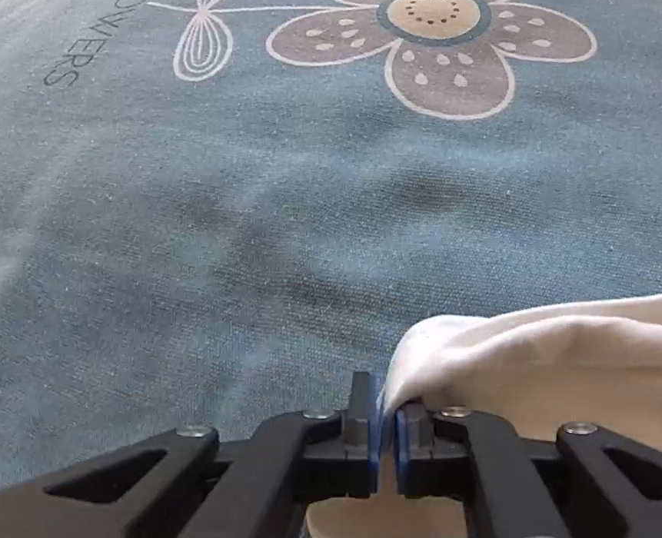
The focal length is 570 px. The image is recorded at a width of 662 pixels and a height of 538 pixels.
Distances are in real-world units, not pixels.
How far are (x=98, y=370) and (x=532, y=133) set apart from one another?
19.9cm

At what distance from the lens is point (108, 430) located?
17.9 centimetres

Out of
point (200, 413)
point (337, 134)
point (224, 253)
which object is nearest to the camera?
point (200, 413)

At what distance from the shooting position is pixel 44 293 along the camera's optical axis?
215 mm

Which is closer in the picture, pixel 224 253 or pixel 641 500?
pixel 641 500

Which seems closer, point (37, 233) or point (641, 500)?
point (641, 500)

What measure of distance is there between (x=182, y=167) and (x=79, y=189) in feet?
0.172

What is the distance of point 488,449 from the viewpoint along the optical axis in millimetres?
90

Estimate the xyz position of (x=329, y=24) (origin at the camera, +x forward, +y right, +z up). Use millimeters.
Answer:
(300, -2, 136)

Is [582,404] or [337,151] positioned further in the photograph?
[337,151]

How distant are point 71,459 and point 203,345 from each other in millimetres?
63

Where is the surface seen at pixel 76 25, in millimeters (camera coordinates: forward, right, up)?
(352, -184, 170)

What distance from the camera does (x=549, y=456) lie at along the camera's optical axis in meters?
0.090

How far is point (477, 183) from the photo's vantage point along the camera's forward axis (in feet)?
0.711

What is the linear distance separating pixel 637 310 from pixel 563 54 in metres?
0.172

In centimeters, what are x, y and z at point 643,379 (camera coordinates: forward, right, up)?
(13.6, 8.4, -3.0)

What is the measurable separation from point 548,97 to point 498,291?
0.113 m

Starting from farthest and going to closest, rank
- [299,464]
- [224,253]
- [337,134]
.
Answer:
1. [337,134]
2. [224,253]
3. [299,464]

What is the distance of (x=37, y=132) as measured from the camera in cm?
28.1

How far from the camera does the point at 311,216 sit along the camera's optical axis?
0.713 feet

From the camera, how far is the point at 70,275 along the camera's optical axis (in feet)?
0.716

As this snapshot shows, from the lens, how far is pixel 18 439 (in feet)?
0.591
